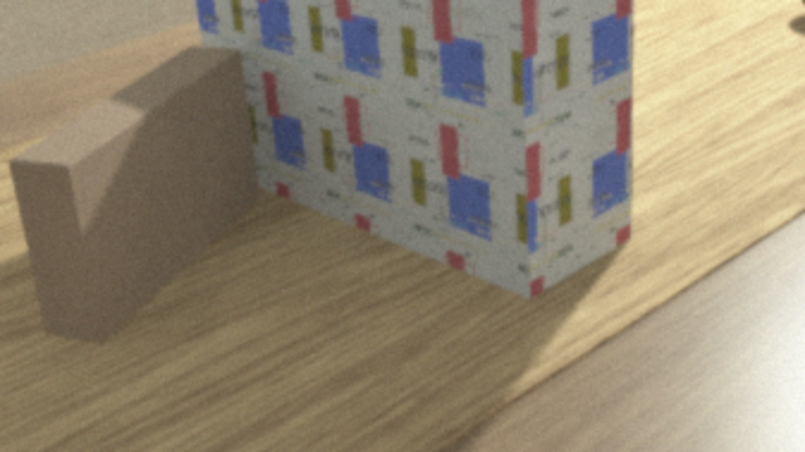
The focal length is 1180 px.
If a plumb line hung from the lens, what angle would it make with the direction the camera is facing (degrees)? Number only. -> 63
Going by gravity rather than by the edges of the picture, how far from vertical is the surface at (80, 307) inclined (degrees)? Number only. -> 0
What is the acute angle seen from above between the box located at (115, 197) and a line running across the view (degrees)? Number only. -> 69
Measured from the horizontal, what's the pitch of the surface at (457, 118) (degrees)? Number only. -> 90
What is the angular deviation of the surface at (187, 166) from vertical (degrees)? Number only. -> 0
